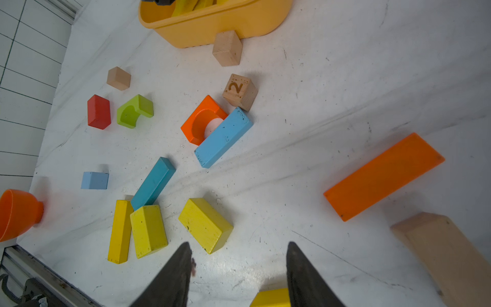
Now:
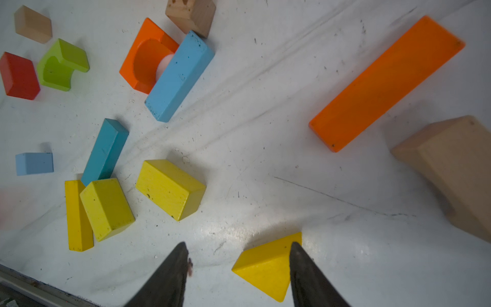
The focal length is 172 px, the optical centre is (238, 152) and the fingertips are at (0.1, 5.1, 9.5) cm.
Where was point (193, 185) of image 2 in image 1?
[224, 225]
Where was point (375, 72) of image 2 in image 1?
[376, 165]
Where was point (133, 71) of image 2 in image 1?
[191, 130]
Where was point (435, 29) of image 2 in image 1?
[422, 144]
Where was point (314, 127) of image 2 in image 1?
[327, 197]
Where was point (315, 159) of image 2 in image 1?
[327, 222]
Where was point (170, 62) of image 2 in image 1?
[219, 126]
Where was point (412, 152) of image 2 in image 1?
[403, 235]
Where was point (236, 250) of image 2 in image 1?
[253, 289]
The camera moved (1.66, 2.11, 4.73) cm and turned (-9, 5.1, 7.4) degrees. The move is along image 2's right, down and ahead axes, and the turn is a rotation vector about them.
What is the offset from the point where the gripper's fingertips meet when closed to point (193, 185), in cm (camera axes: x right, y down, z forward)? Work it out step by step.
Match in image 1: (224, 225)
Lens distortion: small
With the camera's turn undone = (224, 225) rotated by (9, -5.1, -7.4) degrees = (217, 197)
Parallax in x = 217 - 193 = 24 px
Pixels from centre = 217 - 238 = -21 px
Depth = (focal length × move right - pixels from centre × move ahead) / parallax = (172 × 1.66 - (-21) × 4.73) / 24 = (285.52 - (-99.33)) / 24 = 384.85 / 24 = 16.0 cm
Right of the camera ≈ -4.2 cm
Down from the camera ≈ 2.8 cm
Offset = (right, down, depth) - fingertips = (-4.2, 2.8, 16.0) - (0.1, 5.1, 9.5) = (-4.3, -2.3, 6.5) cm
Would closing now pinch that exact spot? no
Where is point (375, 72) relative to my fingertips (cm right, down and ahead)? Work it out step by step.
Match in image 1: (376, 165)
Lens distortion: small, but non-square pixels can throw off triangulation
Estimated depth ≈ 11.8 cm
Right of the camera ≈ 9.4 cm
Down from the camera ≈ -5.2 cm
Offset = (right, down, depth) - fingertips = (9.4, -5.2, 11.8) - (0.1, 5.1, 9.5) = (9.3, -10.3, 2.3) cm
Would closing now pinch that exact spot? no
